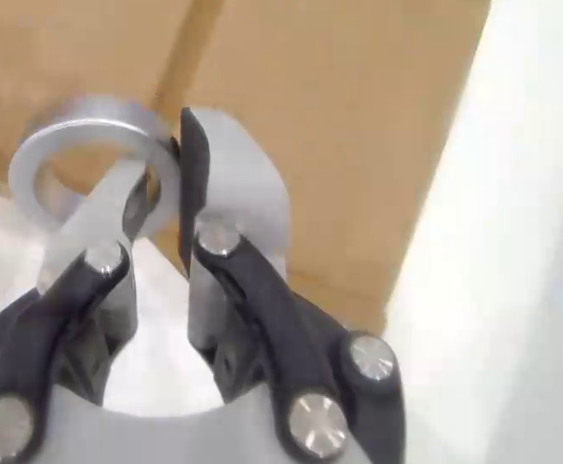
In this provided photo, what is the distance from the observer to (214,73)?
0.247 metres

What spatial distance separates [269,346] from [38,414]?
0.124 ft

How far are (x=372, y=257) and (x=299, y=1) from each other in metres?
0.234

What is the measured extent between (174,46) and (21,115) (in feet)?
0.411

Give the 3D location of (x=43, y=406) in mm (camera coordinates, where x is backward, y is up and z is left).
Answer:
(-60, -27, 35)

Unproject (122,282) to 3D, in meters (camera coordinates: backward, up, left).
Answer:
(-0.084, -0.011, 0.033)

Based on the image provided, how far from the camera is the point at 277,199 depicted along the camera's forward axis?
0.333ft

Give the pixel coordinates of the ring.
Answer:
(24,168)

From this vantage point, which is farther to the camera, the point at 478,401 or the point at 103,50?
the point at 478,401

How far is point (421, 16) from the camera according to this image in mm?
378

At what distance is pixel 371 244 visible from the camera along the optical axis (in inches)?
16.07

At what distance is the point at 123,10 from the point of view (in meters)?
0.266

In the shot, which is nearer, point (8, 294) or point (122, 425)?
point (122, 425)

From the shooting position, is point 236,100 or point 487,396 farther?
point 487,396

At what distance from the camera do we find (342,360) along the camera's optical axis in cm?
8.0

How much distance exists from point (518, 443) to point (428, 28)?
0.483m

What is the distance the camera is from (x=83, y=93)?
26.6 cm

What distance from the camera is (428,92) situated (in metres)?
0.404
